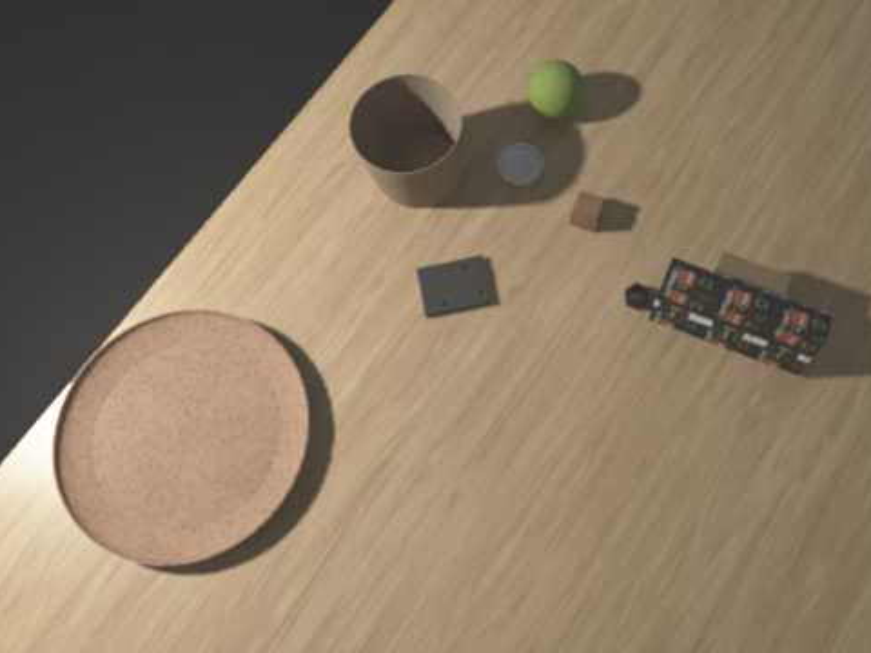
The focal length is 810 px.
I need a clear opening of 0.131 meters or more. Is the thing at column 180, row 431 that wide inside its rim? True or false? true
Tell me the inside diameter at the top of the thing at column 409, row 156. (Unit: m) 0.120 meters
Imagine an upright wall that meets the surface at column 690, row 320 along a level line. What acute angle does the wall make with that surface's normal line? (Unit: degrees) 77 degrees
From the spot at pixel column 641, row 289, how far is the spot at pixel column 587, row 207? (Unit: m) 0.110 meters
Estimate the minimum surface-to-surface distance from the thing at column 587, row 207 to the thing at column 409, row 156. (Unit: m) 0.137 meters
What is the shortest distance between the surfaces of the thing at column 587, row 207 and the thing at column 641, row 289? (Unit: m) 0.078 meters
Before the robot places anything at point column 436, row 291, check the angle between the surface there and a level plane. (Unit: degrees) 0 degrees
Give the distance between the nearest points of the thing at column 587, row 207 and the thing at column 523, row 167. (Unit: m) 0.055 meters
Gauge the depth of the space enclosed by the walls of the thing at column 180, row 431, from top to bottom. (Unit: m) 0.017 meters
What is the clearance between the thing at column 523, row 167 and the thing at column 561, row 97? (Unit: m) 0.038 meters
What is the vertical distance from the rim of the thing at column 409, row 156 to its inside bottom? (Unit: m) 0.101 meters
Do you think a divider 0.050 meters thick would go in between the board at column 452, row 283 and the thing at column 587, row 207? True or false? true
